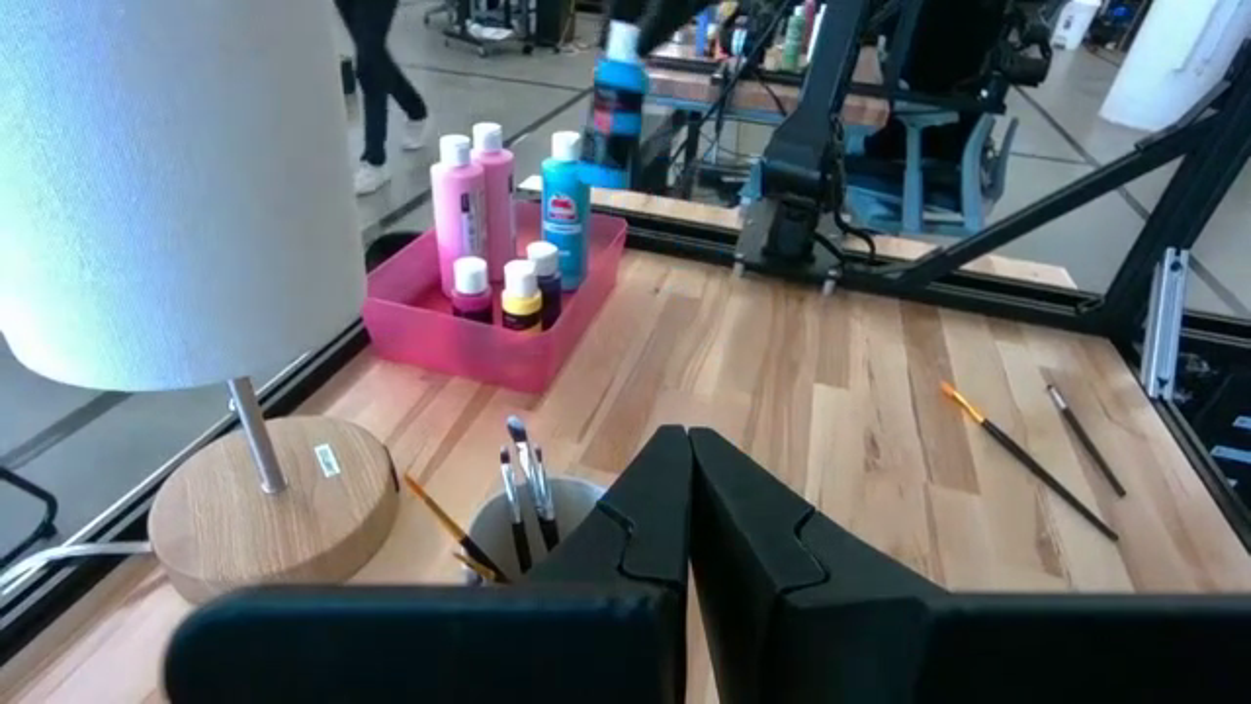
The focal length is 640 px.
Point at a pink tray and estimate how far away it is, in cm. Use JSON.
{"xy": [423, 339], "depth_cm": 54.6}
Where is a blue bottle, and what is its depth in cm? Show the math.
Location: (567, 194)
Endpoints: (565, 132), (565, 290)
Size in pixels = 290 - 132 = 158 px
Actual size ≈ 15.9 cm
Distance from the camera = focal length × actual size / size in pixels = 640 × 15.9 / 158 = 64.4 cm
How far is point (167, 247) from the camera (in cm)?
23.8
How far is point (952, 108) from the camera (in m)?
1.622
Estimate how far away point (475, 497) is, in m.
0.452
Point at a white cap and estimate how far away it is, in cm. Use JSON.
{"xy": [472, 284], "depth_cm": 52.9}
